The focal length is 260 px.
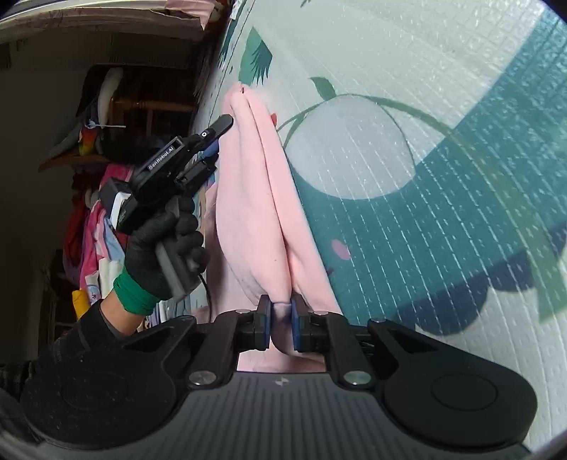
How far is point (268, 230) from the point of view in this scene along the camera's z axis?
0.175 meters

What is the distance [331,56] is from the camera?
0.516 ft

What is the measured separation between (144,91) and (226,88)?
941 millimetres

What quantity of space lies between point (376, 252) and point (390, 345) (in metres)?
0.063

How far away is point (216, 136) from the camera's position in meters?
0.270

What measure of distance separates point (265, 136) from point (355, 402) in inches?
8.38

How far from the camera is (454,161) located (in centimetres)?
8.4

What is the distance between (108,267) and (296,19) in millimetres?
836

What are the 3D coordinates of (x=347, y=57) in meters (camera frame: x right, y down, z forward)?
(0.047, -0.121, 0.141)

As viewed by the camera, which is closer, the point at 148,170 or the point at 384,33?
the point at 384,33

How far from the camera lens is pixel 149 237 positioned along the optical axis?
291 millimetres

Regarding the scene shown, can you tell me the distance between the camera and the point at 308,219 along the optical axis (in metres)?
0.177

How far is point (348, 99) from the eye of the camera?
5.64 inches

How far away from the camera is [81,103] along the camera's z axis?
1304 mm

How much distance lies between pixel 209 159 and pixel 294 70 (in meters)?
0.154

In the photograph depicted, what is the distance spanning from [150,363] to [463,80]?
0.150m

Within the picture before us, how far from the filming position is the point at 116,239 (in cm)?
100.4

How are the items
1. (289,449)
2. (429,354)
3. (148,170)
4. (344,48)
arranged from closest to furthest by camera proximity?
(289,449) → (429,354) → (344,48) → (148,170)

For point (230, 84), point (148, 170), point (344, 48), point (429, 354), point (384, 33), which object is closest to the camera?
point (429, 354)

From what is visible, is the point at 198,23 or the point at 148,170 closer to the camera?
the point at 148,170

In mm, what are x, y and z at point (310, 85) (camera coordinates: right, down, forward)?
(26, -120, 181)

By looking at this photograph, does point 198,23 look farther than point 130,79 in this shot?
No

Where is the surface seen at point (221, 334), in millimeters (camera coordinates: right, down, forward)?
(-18, 31, 79)
